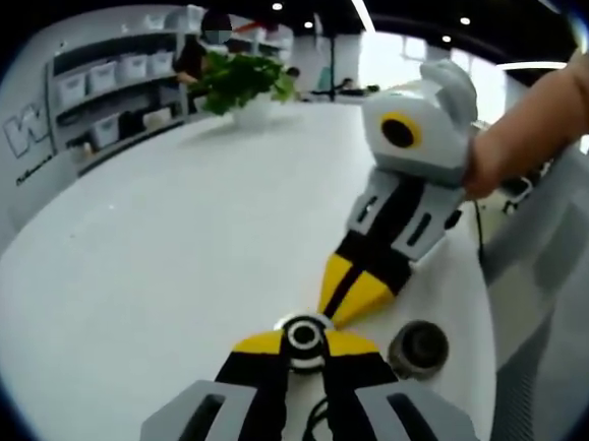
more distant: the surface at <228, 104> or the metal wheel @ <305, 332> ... the surface at <228, 104>
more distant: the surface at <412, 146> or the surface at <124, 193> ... the surface at <124, 193>
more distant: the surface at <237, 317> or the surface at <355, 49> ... the surface at <355, 49>
